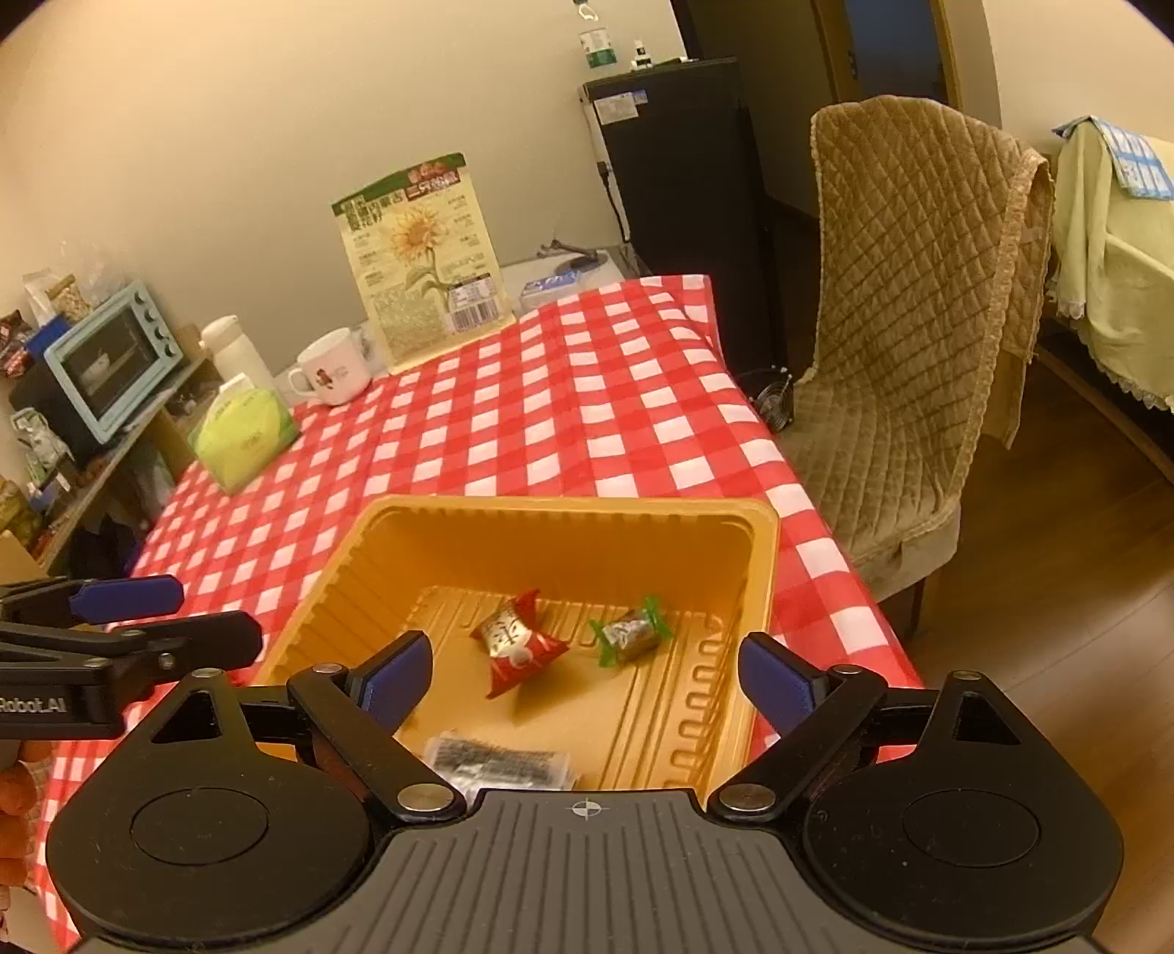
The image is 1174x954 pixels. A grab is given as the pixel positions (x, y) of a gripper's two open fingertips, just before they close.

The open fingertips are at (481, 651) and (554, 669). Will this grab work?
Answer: No

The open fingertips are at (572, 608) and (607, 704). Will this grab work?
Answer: No

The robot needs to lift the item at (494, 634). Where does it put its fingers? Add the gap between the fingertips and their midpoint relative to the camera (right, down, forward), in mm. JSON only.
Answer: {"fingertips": [[484, 671], [557, 631]], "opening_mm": 50, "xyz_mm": [-39, 84, 314]}

